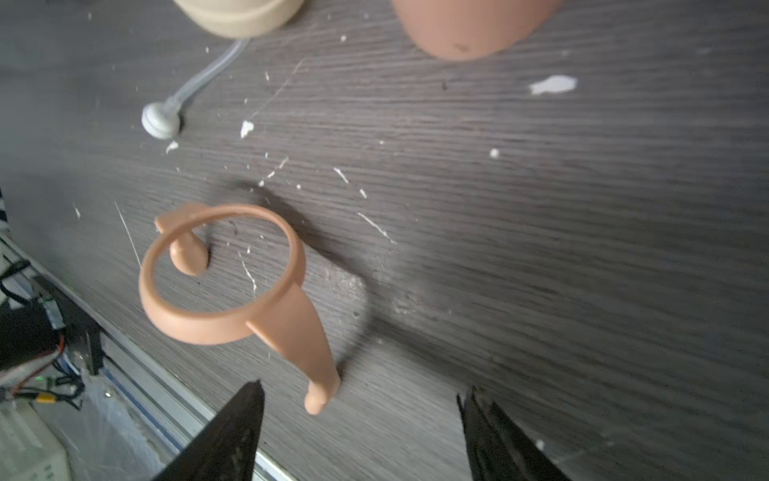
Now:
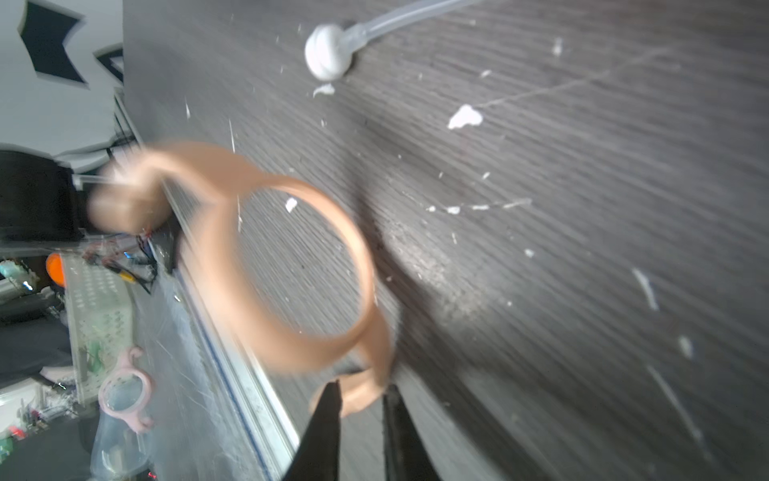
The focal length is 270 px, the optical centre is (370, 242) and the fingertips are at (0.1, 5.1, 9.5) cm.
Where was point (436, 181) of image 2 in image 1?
[247, 172]
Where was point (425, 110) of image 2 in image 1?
[227, 133]
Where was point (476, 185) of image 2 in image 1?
[264, 163]
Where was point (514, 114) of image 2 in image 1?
[264, 116]
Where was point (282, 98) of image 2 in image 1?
[147, 165]
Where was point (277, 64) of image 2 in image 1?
[137, 143]
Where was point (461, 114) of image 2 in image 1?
[244, 127]
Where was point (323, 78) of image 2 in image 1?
[165, 138]
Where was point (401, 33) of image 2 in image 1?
[200, 94]
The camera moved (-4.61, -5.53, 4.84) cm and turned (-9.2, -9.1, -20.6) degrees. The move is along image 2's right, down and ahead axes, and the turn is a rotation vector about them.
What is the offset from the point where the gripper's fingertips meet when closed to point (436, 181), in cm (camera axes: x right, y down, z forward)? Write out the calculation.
Match in image 1: (247, 172)
Lens distortion: small
With the camera's turn undone = (247, 172) rotated by (9.2, 9.1, 20.6) degrees = (329, 96)
Shift in x = 329 - 436 = -107 px
Pixels from centre = 329 - 370 = -41 px
Depth = (focal length × move right - pixels from centre × move ahead) / shift = (270 × (-4.61) - (-41) × 4.84) / (-107) = (-1244.7 - (-198.44)) / (-107) = -1046.26 / (-107) = 9.8 cm
Right of the camera ≈ 2.4 cm
Down from the camera ≈ -2.0 cm
Offset = (right, down, depth) - fingertips = (2.4, -2.0, 9.8) - (0.1, 5.1, 9.5) = (2.3, -7.1, 0.3) cm
Would the fingertips close on that exact spot? no
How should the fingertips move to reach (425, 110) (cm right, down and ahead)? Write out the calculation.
Match in image 1: (227, 133)
Lens distortion: small
With the camera's turn undone = (227, 133) rotated by (9.2, 9.1, 20.6) degrees = (322, 49)
Shift in x = 322 - 425 = -103 px
Pixels from centre = 322 - 370 = -48 px
Depth = (focal length × move right - pixels from centre × move ahead) / shift = (270 × (-4.61) - (-48) × 4.84) / (-103) = (-1244.7 - (-232.32)) / (-103) = -1012.38 / (-103) = 9.8 cm
Right of the camera ≈ 2.0 cm
Down from the camera ≈ -4.5 cm
Offset = (right, down, depth) - fingertips = (2.0, -4.5, 9.8) - (0.1, 5.1, 9.5) = (1.9, -9.6, 0.3) cm
Would the fingertips close on that exact spot? no
